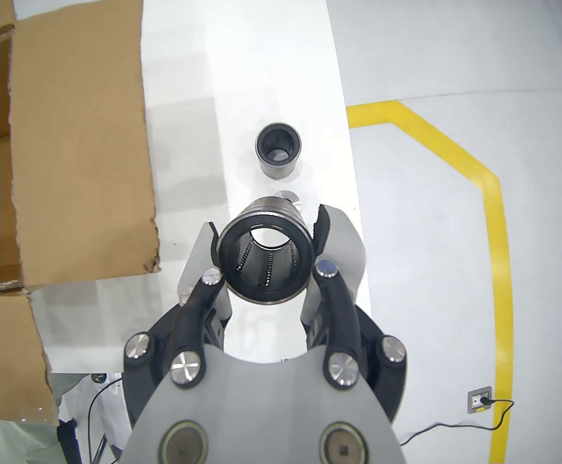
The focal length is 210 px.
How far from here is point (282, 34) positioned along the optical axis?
0.966 ft

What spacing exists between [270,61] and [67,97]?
0.840 ft

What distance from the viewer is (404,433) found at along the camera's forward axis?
2.804ft

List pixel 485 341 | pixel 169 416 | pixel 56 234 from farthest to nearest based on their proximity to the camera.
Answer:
pixel 485 341 > pixel 56 234 > pixel 169 416

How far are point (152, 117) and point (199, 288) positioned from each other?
1.063ft

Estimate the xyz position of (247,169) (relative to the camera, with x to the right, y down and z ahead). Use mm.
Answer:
(-37, -78, 303)

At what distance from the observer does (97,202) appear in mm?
149

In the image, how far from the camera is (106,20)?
14.7 centimetres

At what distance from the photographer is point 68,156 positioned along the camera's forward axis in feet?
0.485

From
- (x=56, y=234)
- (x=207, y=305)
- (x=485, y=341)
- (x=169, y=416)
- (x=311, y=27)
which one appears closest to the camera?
(x=169, y=416)

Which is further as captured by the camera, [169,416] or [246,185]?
[246,185]

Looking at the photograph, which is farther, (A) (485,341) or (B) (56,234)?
(A) (485,341)

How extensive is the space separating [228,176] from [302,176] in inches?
4.20

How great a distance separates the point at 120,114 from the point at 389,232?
94.7 centimetres

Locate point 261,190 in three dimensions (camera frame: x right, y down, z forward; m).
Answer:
(-0.017, -0.048, 0.303)

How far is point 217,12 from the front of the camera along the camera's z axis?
0.298m

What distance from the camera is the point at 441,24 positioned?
0.854m

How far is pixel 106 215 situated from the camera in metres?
0.150

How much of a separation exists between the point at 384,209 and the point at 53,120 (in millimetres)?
963

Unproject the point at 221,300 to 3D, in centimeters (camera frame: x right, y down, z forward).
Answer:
(-2.2, 3.3, 9.0)

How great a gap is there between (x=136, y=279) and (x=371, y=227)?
83.7 centimetres

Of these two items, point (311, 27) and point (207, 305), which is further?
point (311, 27)

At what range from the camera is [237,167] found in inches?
11.95
